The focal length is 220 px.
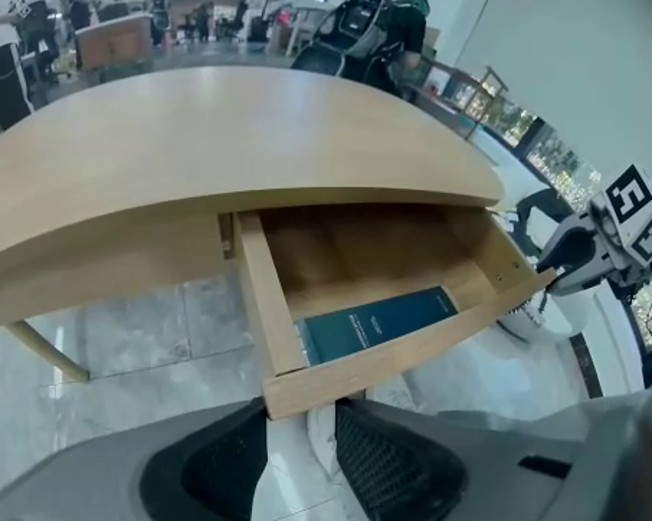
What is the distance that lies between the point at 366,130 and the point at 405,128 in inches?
4.03

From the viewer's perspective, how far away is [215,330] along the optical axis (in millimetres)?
467

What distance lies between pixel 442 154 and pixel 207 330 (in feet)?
1.88

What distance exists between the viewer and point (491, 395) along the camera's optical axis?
0.57 meters

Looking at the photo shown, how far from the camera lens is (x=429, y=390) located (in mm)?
529

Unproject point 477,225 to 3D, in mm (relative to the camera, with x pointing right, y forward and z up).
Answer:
(229, 306, 58)

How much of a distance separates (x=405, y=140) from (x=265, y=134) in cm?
17.9

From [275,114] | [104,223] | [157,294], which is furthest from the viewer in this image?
[157,294]

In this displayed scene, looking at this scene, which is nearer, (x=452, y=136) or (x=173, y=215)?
(x=173, y=215)

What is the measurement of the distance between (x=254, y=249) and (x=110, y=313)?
0.61 m

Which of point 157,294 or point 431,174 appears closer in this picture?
point 431,174

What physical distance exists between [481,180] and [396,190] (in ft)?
0.65

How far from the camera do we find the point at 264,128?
176 mm

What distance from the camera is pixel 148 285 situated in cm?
17.6

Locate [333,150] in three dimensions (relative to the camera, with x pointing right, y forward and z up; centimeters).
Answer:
(0.7, 17.9, 9.3)

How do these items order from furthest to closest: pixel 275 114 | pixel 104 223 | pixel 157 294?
pixel 157 294 > pixel 275 114 > pixel 104 223

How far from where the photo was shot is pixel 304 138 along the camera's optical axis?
7.08 inches

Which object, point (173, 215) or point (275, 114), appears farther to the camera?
point (275, 114)

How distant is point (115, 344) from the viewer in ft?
1.18

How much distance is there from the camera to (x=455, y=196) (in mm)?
208

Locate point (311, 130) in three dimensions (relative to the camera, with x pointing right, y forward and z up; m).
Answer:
(-0.011, 0.196, 0.124)

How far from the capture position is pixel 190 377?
382 mm

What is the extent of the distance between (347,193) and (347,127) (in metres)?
0.12
